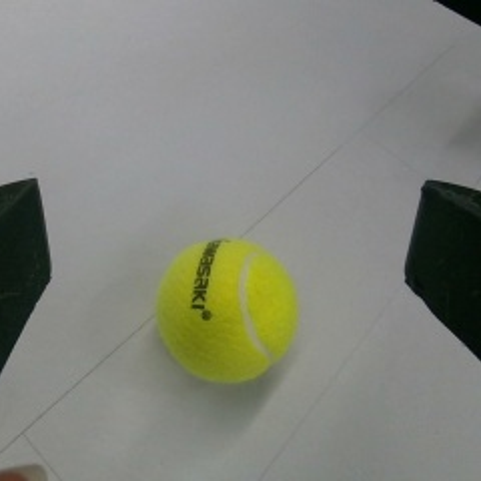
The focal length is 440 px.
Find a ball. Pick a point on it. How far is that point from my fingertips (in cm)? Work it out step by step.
Where the fingertips would meet: pixel (219, 221), depth ≈ 10.8 cm
Ball: pixel (229, 311), depth ≈ 17.8 cm
Ahead = object depth - fingertip depth = 17.8 - 10.8 = 7.0 cm
Right of the fingertips ≈ 0.7 cm
Down from the fingertips ≈ 3.4 cm
Straight-line distance = √(ahead² + right² + down²) = √(7.0² + 0.7² + 3.4²) = 7.8 cm
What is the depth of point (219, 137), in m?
0.313
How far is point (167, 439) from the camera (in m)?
0.204
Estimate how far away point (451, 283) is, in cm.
8.5
